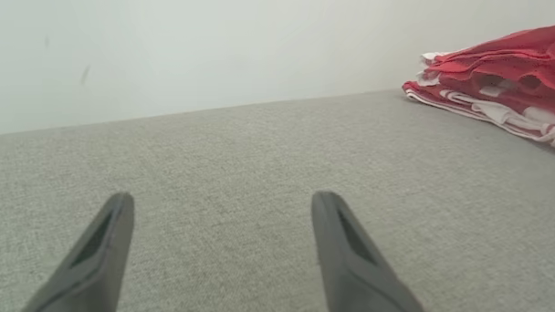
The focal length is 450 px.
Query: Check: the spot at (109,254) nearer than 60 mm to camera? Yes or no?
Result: No
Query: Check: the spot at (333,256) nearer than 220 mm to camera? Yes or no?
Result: Yes
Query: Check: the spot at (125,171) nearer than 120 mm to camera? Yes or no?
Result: No
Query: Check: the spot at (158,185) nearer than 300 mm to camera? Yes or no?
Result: Yes
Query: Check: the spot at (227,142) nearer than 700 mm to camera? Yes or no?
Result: Yes
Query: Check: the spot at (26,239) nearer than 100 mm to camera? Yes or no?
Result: No
